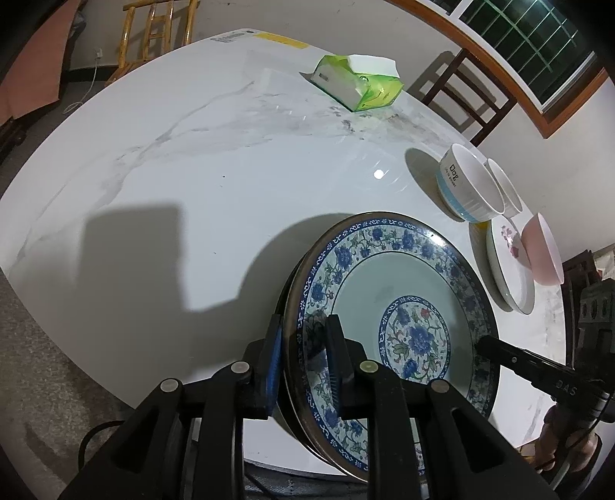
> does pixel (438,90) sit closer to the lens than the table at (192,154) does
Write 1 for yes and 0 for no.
0
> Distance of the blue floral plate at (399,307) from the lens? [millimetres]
161 mm
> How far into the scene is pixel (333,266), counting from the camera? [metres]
0.143 m
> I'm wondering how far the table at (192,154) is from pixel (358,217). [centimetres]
15.7 cm
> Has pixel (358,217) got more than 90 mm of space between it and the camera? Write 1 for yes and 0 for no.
1
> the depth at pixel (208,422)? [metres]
0.050 m
